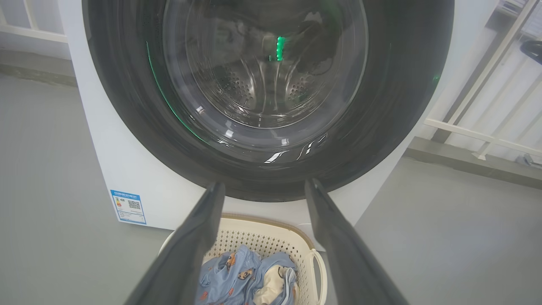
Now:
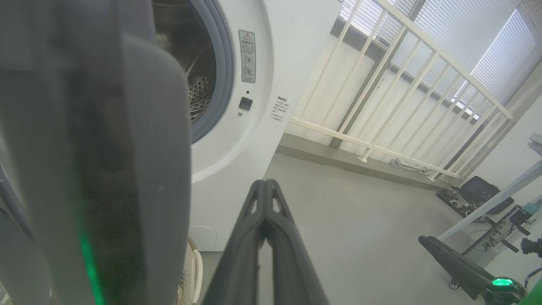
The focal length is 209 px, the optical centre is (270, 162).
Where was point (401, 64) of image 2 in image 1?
[537, 31]
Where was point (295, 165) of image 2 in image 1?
hidden
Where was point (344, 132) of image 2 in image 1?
[454, 122]
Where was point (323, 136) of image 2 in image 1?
[425, 128]
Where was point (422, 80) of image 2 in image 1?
out of view
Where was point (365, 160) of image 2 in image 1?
[483, 157]
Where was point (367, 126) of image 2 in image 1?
[487, 114]
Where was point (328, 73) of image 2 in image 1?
hidden
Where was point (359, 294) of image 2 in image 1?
out of view
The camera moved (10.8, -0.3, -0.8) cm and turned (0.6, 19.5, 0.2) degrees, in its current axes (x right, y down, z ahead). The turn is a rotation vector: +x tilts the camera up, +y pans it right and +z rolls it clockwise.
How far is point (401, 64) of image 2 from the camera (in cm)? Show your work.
Match in image 1: (537, 31)
Lens distortion: too large to triangulate
Depth ≈ 144.9 cm
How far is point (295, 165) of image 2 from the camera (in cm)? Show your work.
Match in image 1: hidden, so can't triangulate
Depth ≈ 143.2 cm
